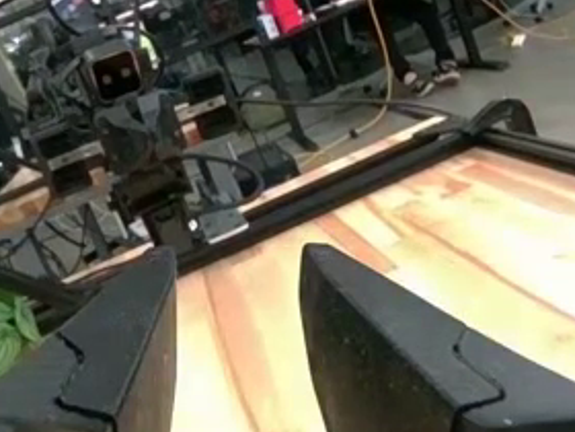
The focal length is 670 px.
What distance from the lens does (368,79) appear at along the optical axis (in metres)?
5.026

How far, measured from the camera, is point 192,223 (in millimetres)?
811

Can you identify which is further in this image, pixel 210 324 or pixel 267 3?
pixel 267 3

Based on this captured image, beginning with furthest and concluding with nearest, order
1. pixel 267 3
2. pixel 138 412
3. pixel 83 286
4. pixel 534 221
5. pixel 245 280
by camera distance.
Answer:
pixel 267 3, pixel 83 286, pixel 245 280, pixel 534 221, pixel 138 412

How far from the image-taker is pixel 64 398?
61 millimetres

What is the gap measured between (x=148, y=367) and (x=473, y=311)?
45.4cm

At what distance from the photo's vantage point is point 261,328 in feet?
1.941

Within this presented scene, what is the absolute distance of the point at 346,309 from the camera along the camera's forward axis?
3.75 inches

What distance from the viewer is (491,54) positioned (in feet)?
16.445

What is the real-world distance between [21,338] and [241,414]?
316mm

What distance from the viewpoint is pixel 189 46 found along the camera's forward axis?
15.070 feet

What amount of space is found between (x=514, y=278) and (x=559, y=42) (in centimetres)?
464.4

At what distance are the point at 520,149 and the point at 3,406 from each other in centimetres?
72.7

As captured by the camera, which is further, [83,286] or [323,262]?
[83,286]

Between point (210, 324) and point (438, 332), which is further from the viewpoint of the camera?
point (210, 324)

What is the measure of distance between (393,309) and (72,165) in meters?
0.531

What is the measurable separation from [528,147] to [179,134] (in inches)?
14.28

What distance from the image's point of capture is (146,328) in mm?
77

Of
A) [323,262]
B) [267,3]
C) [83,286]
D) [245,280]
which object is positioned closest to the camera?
[323,262]

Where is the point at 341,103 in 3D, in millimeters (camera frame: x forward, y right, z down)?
(5089, 390, -840)

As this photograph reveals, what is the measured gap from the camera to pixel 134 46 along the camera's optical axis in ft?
1.957

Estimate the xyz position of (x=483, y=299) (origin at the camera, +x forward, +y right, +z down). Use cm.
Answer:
(51.5, 13.9, 5.9)

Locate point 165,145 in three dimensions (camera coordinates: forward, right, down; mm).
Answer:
(560, -104, -60)
